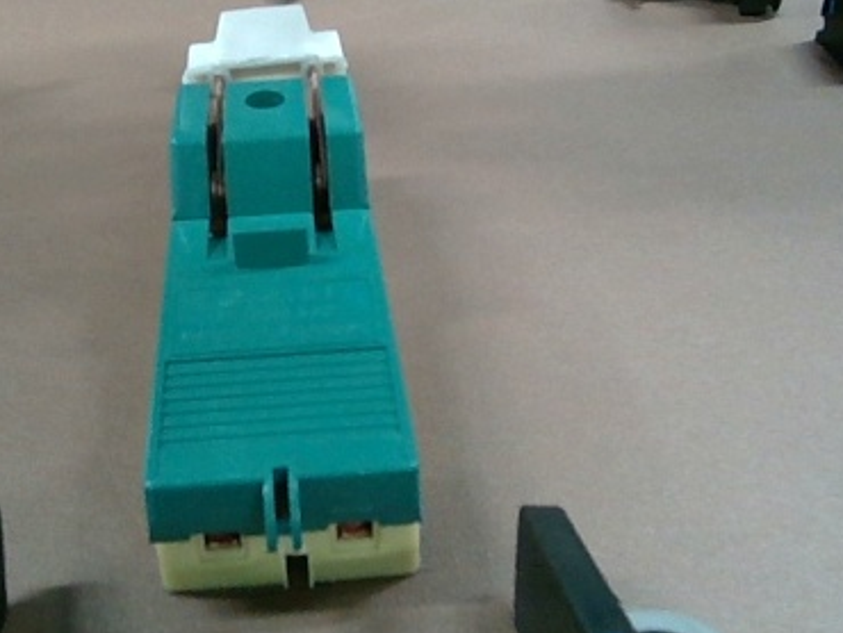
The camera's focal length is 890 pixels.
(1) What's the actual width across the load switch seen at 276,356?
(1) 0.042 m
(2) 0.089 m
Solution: 1
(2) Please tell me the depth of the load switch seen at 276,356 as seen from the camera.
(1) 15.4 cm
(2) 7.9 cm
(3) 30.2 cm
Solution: 1
